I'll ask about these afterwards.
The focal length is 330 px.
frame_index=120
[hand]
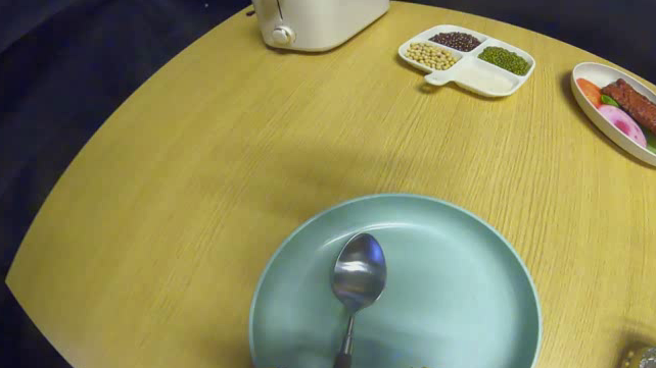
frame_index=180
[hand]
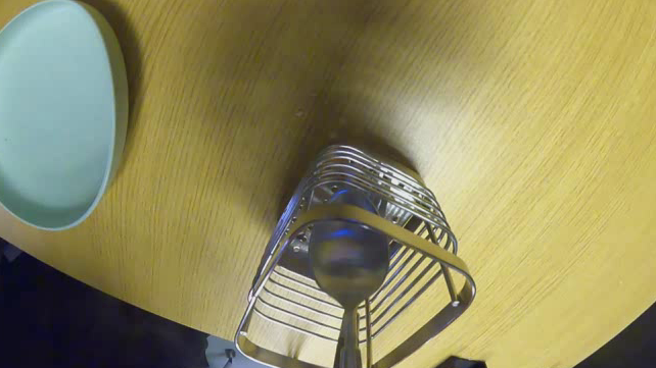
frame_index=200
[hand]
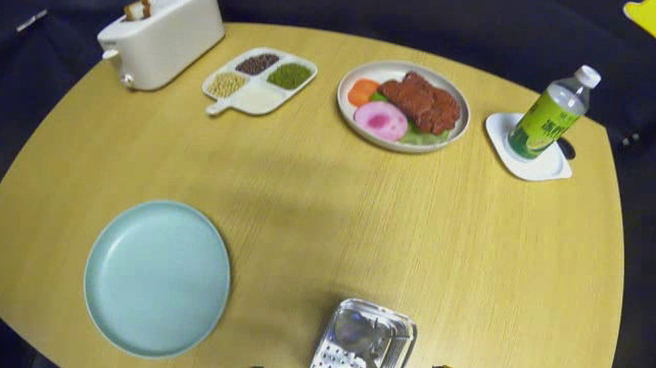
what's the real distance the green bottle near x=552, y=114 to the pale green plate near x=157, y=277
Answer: around 20.9 inches
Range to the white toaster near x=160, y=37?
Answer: around 18.2 inches
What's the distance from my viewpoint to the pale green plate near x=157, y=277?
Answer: around 13.8 inches
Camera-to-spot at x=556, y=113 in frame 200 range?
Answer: around 13.2 inches
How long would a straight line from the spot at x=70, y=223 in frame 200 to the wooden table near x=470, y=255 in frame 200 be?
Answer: around 22.5 inches
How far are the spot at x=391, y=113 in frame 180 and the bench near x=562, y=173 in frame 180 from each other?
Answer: around 4.8 inches
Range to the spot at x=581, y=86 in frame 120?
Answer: around 13.5 inches
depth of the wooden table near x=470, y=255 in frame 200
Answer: around 14.5 inches
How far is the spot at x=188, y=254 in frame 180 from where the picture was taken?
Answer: around 9.3 inches
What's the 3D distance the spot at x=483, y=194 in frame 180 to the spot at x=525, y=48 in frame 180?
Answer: around 4.4 inches
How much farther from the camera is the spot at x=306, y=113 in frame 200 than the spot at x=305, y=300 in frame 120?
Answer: 10.5 inches
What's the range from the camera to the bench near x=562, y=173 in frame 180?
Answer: around 7.2 inches
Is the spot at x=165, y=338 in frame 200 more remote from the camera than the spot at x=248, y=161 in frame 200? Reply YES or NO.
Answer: NO
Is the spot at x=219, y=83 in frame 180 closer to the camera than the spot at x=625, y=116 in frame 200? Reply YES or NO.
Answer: YES
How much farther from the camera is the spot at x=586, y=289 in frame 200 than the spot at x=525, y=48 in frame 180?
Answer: 7.1 inches
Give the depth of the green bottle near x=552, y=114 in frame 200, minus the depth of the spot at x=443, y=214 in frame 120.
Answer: 3.9 inches
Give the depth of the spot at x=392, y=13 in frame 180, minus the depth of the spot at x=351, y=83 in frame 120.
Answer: -9.2 inches
